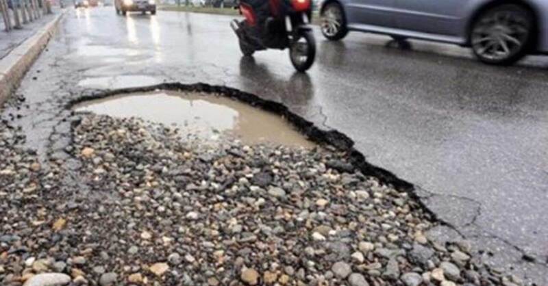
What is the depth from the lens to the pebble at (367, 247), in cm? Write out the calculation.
Edge pixels: (358, 247), (374, 247)
Physical size parallel to the image plane ≈ 7.9 cm
Apparent size = 374 - 358 = 16 px
Focal length ≈ 440 px
Depth = focal length * physical size / apparent size = 440 * 7.9 / 16 = 217.2 cm
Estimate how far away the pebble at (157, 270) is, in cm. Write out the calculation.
Edge pixels: (149, 268), (168, 268)
Physical size parallel to the image plane ≈ 9.1 cm
Apparent size = 168 - 149 = 19 px
Depth = focal length * physical size / apparent size = 440 * 9.1 / 19 = 210.7 cm
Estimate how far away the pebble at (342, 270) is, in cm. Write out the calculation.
Edge pixels: (331, 269), (351, 269)
Physical size parallel to the image plane ≈ 9.2 cm
Apparent size = 351 - 331 = 20 px
Depth = focal length * physical size / apparent size = 440 * 9.2 / 20 = 202.4 cm
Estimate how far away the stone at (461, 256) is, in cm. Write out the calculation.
Edge pixels: (451, 252), (468, 260)
Physical size parallel to the image plane ≈ 8.6 cm
Apparent size = sqrt((468 - 451)^2 + (260 - 252)^2) = 19 px
Depth = focal length * physical size / apparent size = 440 * 8.6 / 19 = 199.2 cm
